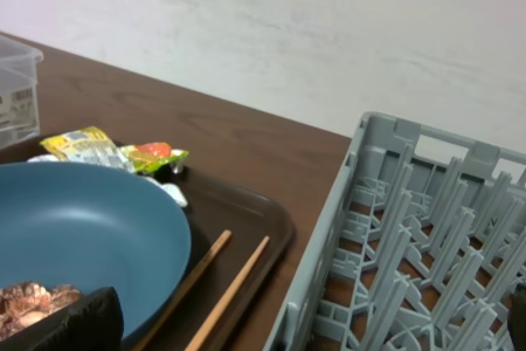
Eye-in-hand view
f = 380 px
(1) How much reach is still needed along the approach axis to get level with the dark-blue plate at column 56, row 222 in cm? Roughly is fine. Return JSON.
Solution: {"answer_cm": 20}
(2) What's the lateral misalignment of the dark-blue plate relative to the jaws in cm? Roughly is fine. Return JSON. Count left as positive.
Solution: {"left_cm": 22}
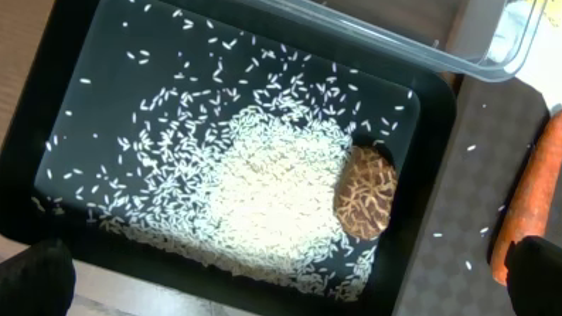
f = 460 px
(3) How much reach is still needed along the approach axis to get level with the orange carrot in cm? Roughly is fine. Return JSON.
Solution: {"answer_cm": 20}
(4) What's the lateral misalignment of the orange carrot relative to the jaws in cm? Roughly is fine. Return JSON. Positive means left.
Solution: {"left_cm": -17}
